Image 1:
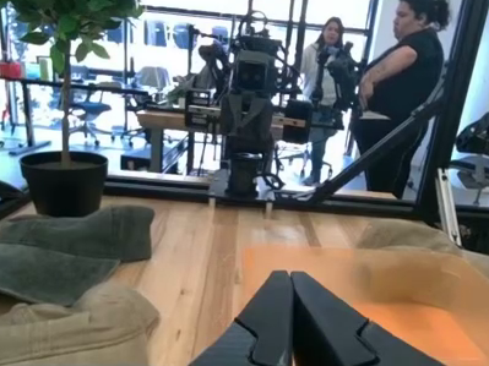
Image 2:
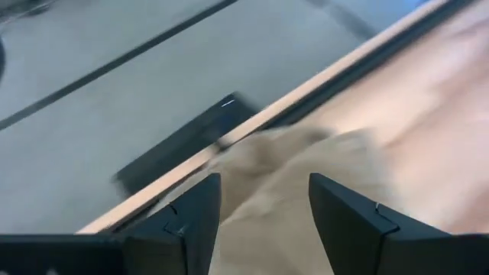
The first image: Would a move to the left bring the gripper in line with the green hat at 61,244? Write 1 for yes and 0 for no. 1
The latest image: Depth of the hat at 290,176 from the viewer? 211 mm.
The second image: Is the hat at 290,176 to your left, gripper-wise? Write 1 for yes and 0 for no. 0
